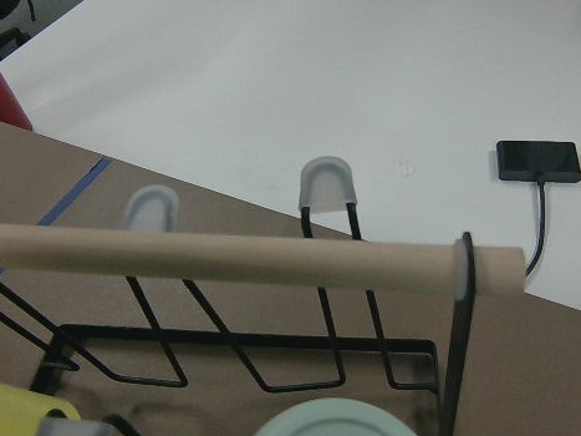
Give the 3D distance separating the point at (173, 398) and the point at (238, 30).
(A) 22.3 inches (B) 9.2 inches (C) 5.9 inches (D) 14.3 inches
(A) 22.3 inches
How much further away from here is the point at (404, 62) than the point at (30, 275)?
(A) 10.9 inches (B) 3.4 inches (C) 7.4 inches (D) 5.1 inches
(A) 10.9 inches
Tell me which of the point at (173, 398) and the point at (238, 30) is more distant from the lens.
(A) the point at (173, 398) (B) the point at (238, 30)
(B) the point at (238, 30)
